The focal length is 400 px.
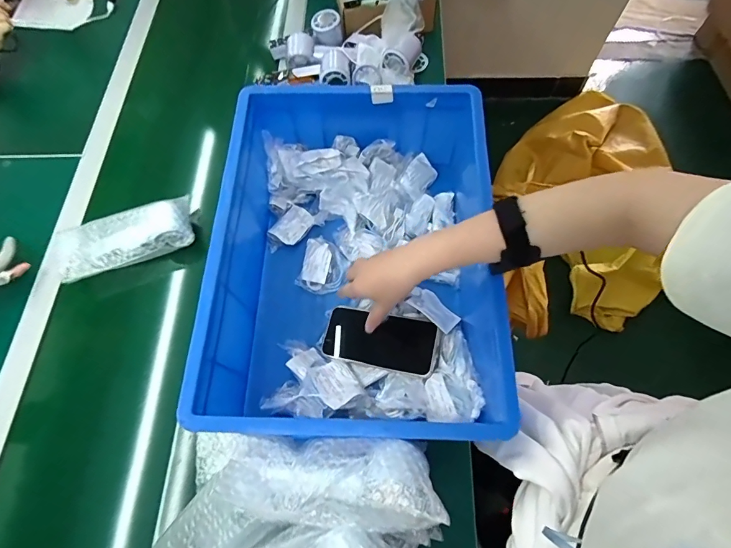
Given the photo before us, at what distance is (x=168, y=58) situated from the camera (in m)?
1.119

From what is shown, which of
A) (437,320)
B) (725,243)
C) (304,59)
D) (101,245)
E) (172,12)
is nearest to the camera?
(725,243)

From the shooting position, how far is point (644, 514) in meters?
0.242

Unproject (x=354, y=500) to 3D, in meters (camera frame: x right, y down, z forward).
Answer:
(-0.010, 0.199, 0.350)

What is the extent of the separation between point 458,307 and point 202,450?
397mm

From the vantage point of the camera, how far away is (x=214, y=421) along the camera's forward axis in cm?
40.2

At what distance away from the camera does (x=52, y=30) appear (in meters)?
0.908

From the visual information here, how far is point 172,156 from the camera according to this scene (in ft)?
3.610

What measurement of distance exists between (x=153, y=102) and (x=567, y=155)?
1.366 metres

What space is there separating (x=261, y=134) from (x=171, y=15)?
78.4cm

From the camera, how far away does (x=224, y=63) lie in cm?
122.3

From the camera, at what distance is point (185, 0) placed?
110.7cm

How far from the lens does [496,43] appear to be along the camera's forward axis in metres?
1.430

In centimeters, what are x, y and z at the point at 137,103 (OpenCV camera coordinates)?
(-59.2, -44.2, 103.2)

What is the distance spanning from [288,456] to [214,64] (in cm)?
122.2

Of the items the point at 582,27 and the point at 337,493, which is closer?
the point at 337,493

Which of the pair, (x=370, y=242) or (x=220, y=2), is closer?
(x=370, y=242)

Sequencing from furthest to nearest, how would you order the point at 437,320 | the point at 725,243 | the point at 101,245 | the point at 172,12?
the point at 172,12, the point at 101,245, the point at 437,320, the point at 725,243

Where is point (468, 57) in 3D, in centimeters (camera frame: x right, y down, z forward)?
(38.7, -81.4, 149.6)

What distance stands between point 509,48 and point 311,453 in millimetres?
1588

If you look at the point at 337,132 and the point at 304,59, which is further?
the point at 304,59

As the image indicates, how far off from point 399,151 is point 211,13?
34.35 inches

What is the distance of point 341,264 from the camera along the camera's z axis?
2.038 ft
